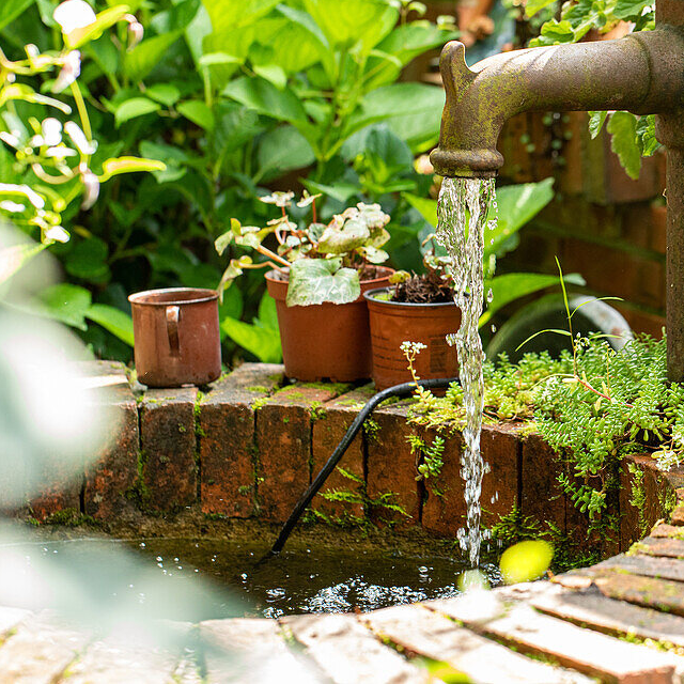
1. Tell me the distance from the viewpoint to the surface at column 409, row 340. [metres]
1.72
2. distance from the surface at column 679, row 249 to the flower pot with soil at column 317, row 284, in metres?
0.38
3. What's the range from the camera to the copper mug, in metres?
1.77
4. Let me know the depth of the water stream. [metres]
1.63
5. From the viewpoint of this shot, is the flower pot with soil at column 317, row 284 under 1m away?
no
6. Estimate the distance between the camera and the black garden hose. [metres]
1.65
